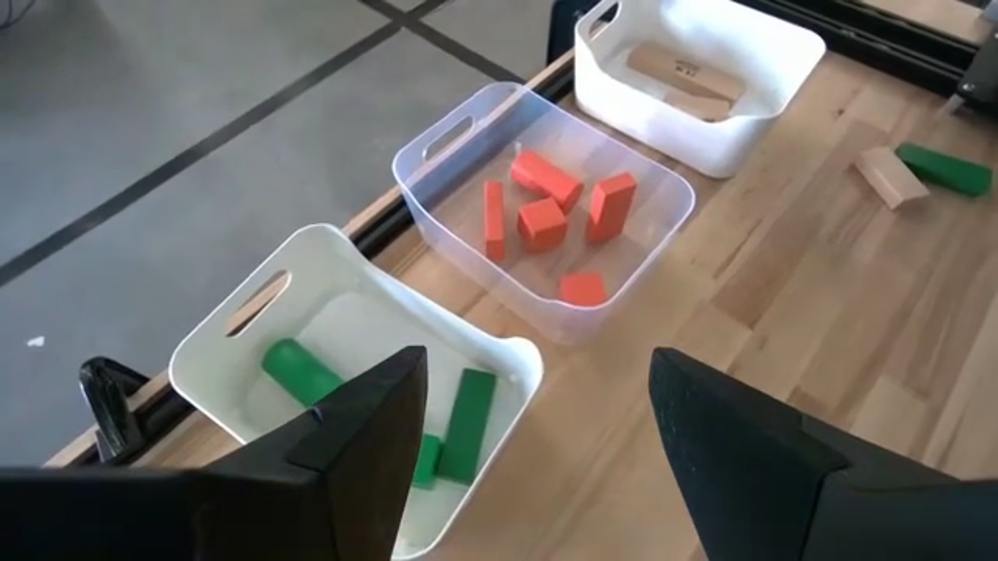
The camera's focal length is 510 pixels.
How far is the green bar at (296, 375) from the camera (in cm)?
34.4
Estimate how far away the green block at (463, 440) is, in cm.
33.7
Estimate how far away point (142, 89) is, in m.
1.904
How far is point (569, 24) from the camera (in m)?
0.587
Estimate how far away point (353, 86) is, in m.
1.896
